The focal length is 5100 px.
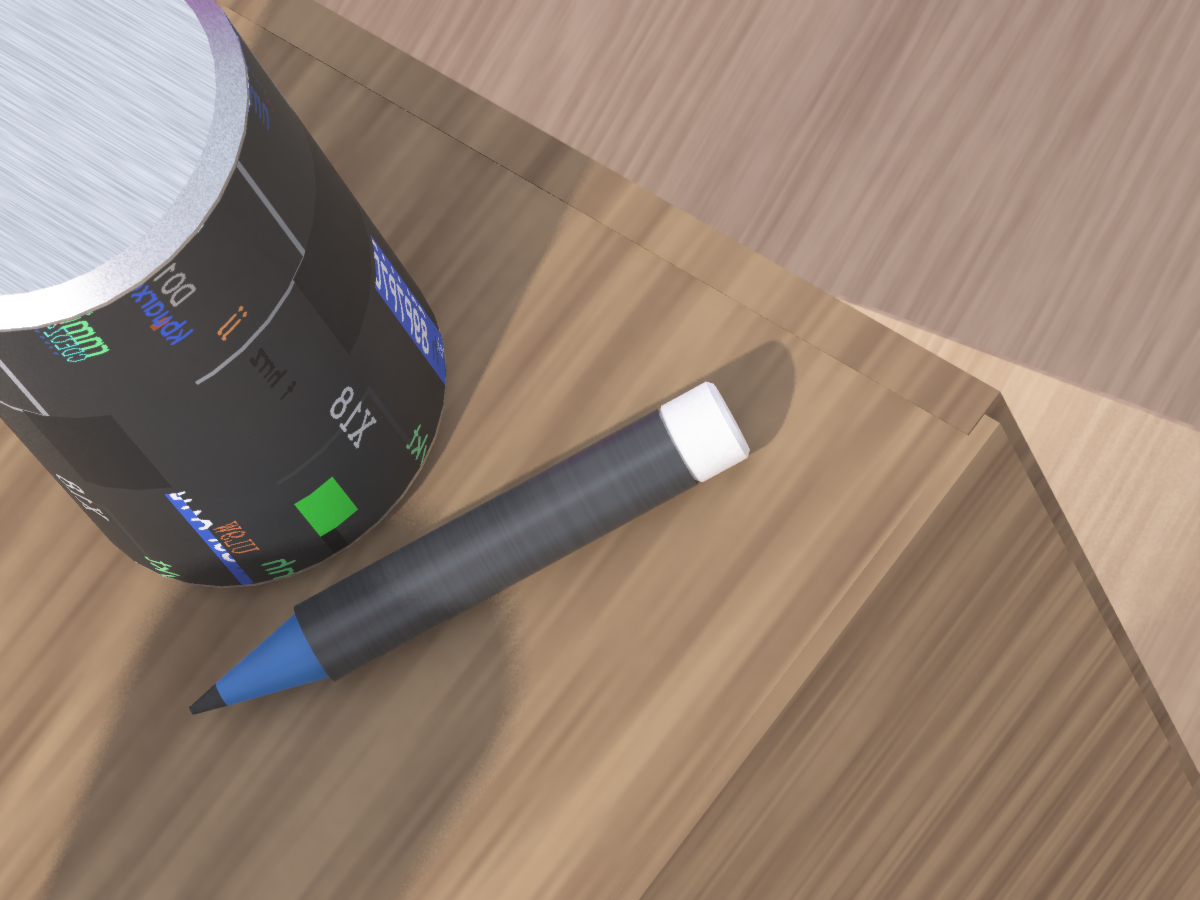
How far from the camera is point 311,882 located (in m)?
0.905

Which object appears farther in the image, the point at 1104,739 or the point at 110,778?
the point at 1104,739

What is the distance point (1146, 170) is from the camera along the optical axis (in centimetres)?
241.2

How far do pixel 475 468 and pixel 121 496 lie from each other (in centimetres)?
6.9

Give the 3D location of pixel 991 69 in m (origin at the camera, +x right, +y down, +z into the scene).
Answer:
(0.189, -0.184, 2.465)

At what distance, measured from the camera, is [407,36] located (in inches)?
101.61

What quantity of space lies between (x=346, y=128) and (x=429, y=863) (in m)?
0.156

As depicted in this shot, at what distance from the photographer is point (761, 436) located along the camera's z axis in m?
0.918

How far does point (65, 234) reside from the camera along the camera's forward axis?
2.780 feet

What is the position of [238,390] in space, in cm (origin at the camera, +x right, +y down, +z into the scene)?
(-6.2, -1.0, 87.9)

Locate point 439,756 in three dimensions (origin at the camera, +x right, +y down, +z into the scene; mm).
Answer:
(-29, 55, 909)

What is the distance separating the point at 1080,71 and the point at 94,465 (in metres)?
1.598

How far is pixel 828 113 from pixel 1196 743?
1.112 meters

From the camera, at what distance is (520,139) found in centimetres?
96.3

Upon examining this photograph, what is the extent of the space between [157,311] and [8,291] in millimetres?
25

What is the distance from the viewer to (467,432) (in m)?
0.938

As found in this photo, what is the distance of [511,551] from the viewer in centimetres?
90.8

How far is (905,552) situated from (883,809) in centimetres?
6.3

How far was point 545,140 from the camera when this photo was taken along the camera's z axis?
0.961m
